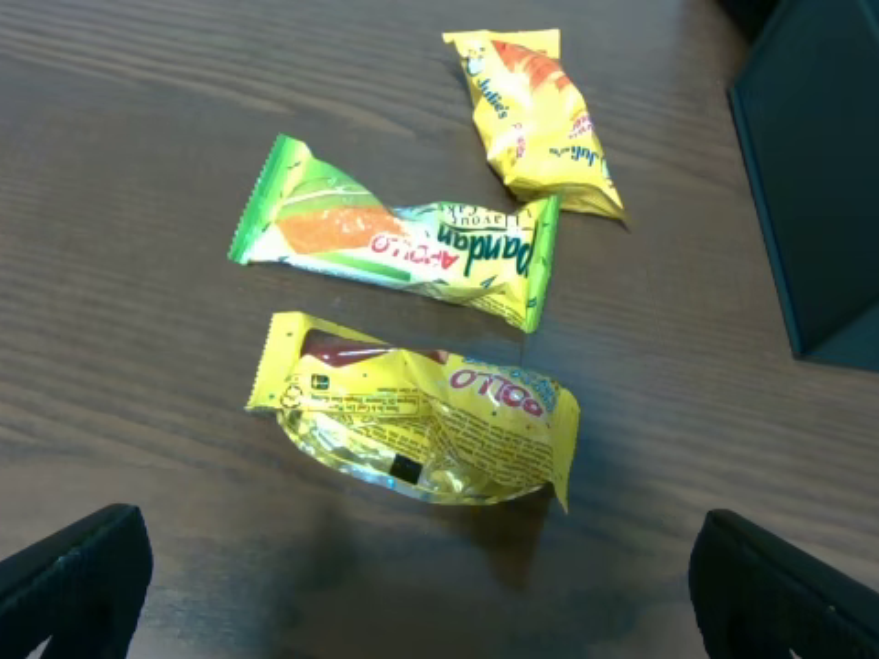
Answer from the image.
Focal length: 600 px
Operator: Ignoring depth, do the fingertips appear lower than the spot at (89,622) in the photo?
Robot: No.
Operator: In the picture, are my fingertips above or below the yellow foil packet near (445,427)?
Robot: In the picture, the fingertips are below the yellow foil packet near (445,427).
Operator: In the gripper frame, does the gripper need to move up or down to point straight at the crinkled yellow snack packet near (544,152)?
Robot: In the gripper frame, pointing straight at the crinkled yellow snack packet near (544,152) requires the gripper to move up.
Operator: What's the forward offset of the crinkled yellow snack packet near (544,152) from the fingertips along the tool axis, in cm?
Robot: The approach depth from the fingertips to the crinkled yellow snack packet near (544,152) is about 19.2 cm.
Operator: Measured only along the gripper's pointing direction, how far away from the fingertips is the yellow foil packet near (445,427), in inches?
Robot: Along the gripper's pointing direction, the yellow foil packet near (445,427) lies ahead of the fingertips by 3.2 in.
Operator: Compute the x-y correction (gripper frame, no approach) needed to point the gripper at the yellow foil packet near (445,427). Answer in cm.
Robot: The alignment correction needed for the yellow foil packet near (445,427) in gripper coordinates is 1.0 cm to the right and 3.6 cm down.
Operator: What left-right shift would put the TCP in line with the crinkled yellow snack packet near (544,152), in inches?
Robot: Taken left-right from the claw, the crinkled yellow snack packet near (544,152) is located 2.2 in to the right.
